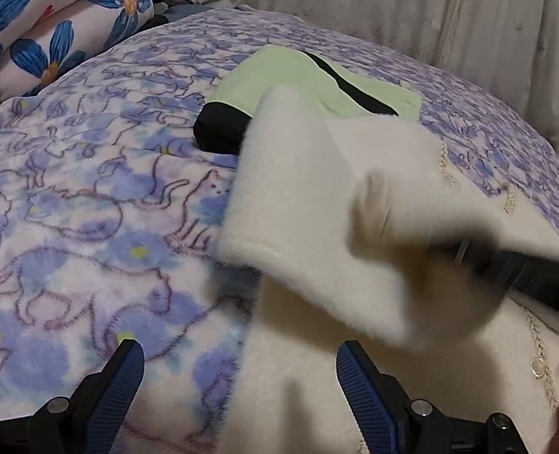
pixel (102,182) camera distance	25.2 centimeters.
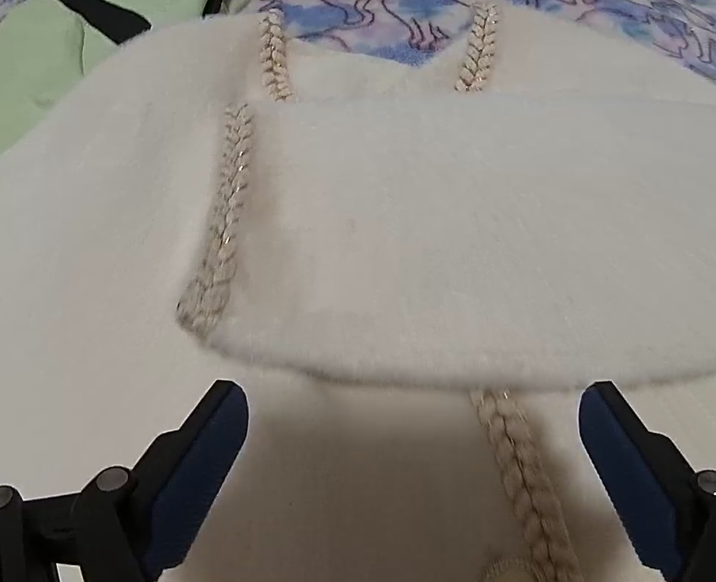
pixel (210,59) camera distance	23.4 centimeters.
